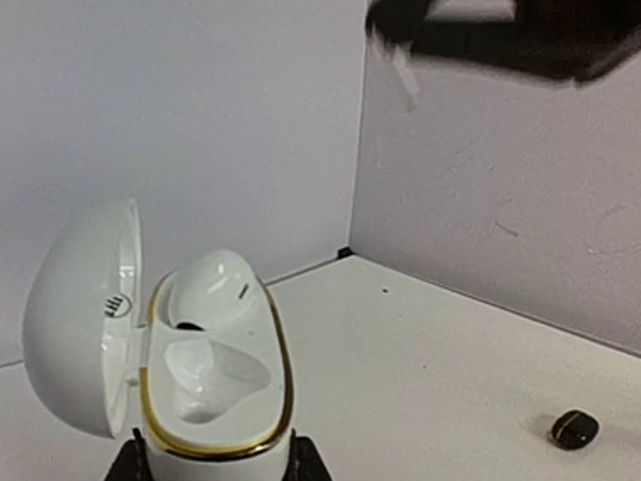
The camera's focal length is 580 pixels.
pixel column 492, row 303 camera depth (millimetres):
944
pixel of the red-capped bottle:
Not in this picture.
pixel column 264, row 260 distance from lens (millimetres):
932
estimated depth of the case at column 203, row 407 (millimetres):
82
